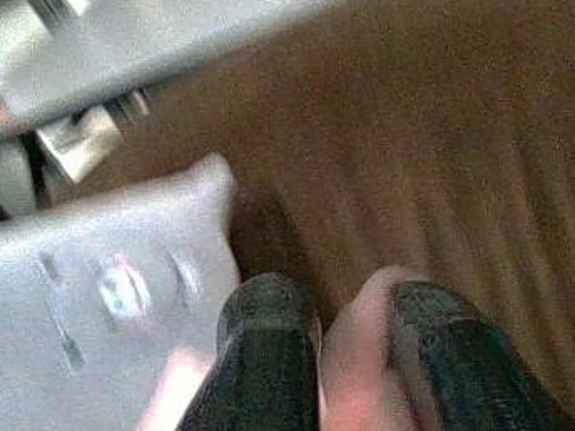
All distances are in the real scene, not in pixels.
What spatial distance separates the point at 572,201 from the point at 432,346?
34.3 cm

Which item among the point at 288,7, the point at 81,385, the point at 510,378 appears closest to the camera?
the point at 510,378

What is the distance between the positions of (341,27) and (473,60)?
0.339 ft

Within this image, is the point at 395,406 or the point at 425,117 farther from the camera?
the point at 425,117

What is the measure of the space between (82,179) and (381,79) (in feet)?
0.871

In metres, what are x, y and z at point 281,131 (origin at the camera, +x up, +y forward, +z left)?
(0.059, 0.481, 0.004)

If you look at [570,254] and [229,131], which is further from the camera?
[229,131]

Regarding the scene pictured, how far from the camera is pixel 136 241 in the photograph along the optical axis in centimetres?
41.6

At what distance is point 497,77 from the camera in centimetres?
40.4

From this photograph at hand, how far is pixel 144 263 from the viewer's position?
410 millimetres

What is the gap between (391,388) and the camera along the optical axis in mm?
86

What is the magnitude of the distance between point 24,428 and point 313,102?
27.4 cm

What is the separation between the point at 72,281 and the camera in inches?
15.72

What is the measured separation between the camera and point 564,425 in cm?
6.5

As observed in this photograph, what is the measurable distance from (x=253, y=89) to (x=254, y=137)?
0.037 m

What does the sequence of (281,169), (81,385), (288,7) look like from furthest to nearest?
(288,7), (281,169), (81,385)

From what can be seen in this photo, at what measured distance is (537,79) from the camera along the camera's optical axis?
1.282 ft

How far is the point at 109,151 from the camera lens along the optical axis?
1.855ft

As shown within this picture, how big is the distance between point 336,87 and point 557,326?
20.9 centimetres

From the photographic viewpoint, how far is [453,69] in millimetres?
419

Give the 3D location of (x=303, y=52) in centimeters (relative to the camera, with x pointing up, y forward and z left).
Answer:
(11.5, 48.6, -1.2)

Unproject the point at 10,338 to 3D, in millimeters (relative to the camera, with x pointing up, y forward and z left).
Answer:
(-71, 390, 160)

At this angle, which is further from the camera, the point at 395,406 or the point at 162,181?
the point at 162,181
